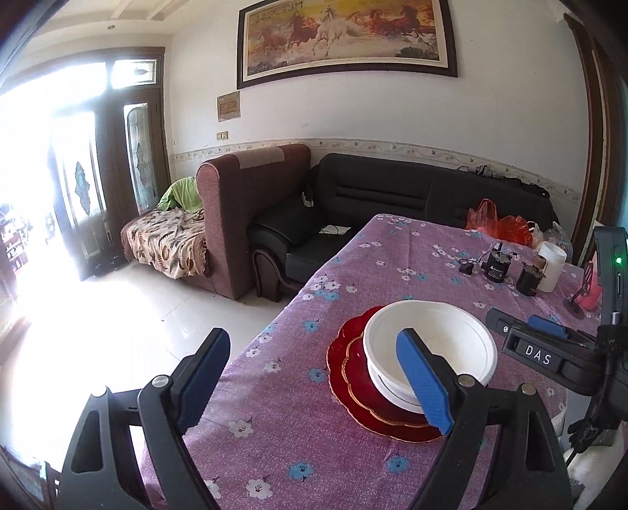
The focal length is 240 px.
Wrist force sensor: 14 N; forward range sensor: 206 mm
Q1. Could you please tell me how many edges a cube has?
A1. A cube has twelve edges.

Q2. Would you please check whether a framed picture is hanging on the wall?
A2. Yes, a framed picture is hanging on the wall.

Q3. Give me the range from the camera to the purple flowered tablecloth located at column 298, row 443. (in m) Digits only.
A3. 0.20

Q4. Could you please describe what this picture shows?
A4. It shows a bright living room with a dark sofa, a framed painting of horses, and a table with a purple floral cloth holding white bowls on red plates, with dark gripper parts in the foreground.

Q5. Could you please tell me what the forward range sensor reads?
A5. 206 mm

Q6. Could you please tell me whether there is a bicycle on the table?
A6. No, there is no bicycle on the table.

